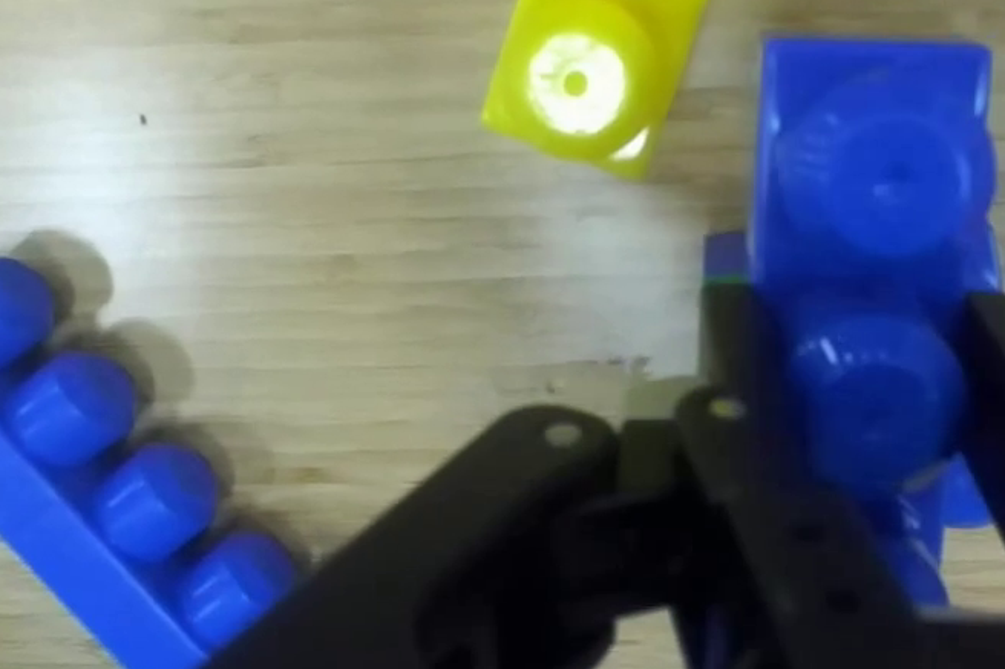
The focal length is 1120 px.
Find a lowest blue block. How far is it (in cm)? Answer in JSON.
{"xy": [875, 150], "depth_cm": 14.2}
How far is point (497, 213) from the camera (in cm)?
28.6
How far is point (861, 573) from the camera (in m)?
0.091
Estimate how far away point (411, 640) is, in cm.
8.8
